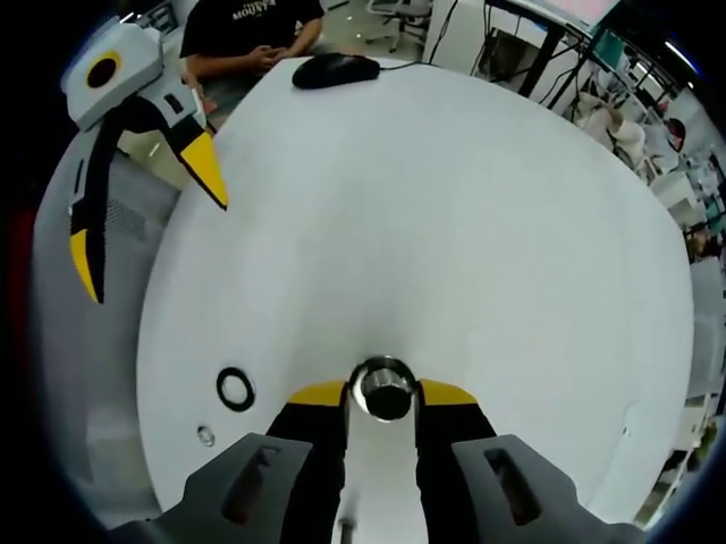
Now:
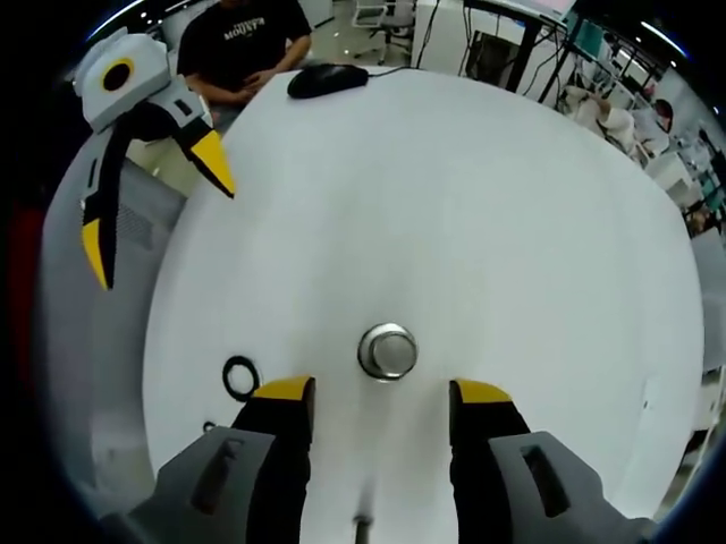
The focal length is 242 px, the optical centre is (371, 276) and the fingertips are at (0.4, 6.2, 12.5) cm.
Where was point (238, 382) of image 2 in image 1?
[232, 392]
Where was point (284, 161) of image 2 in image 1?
[283, 160]
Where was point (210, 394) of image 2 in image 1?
[205, 403]
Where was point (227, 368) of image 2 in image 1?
[221, 379]
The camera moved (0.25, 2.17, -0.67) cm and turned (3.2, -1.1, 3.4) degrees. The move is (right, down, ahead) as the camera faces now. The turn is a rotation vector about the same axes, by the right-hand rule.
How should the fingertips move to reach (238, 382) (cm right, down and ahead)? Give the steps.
Same point in image 1: (232, 392)
Lens distortion: too large to triangulate
Depth by eye ≈ 14.9 cm
Right of the camera ≈ -10.0 cm
Down from the camera ≈ 7.9 cm
From the fingertips = (right, down, depth) - fingertips = (-10.0, 7.9, 14.9) - (0.4, 6.2, 12.5) = (-10.4, 1.7, 2.4) cm
Would the fingertips close on that exact spot? no
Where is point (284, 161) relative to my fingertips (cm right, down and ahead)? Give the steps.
Same point in image 1: (283, 160)
Lens distortion: too large to triangulate
Depth by eye ≈ 21.0 cm
Right of the camera ≈ -8.7 cm
Down from the camera ≈ -11.5 cm
From the fingertips = (right, down, depth) - fingertips = (-8.7, -11.5, 21.0) - (0.4, 6.2, 12.5) = (-9.1, -17.7, 8.5) cm
Would the fingertips close on that exact spot? no
